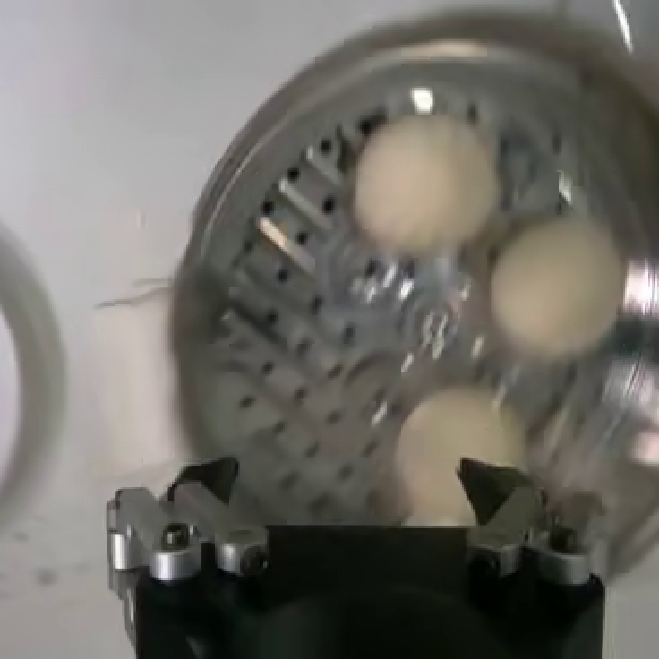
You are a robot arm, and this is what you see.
Input: Tell me if one of the buns is wider than 34 mm.
Output: yep
Input: What distance is the buns from the camera at (mm)?
Output: Roughly 294 mm.
Input: At what distance from the camera does the steamer appear (mm)?
Output: That's 337 mm.
